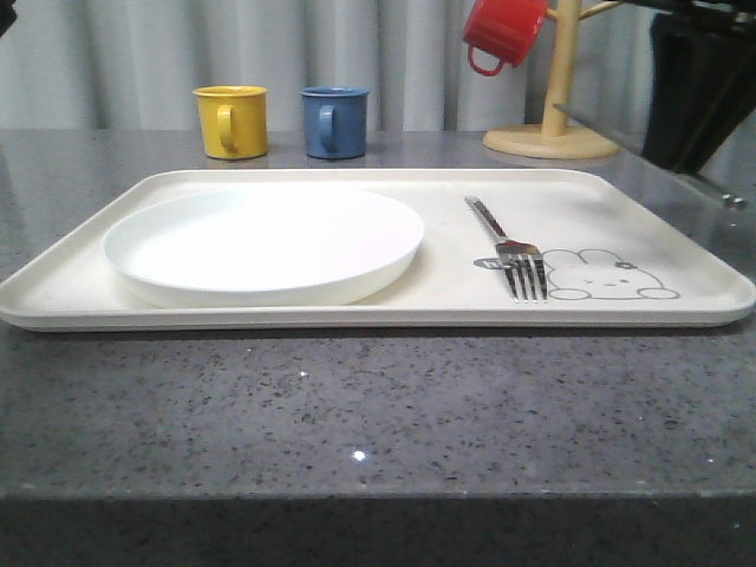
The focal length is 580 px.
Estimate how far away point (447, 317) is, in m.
0.27
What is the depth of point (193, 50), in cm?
75.4
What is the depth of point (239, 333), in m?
0.27
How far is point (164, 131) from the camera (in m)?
0.78
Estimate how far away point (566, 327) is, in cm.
27.6
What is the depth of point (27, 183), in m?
0.80
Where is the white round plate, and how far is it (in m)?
(156, 249), 0.364 m
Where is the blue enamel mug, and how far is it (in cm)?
(334, 115), 59.3 cm
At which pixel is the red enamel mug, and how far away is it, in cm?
(507, 30), 60.8 cm
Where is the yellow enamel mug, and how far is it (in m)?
(233, 116), 0.589 m
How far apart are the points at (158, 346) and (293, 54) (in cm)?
58.3
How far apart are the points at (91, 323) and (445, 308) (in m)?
0.16
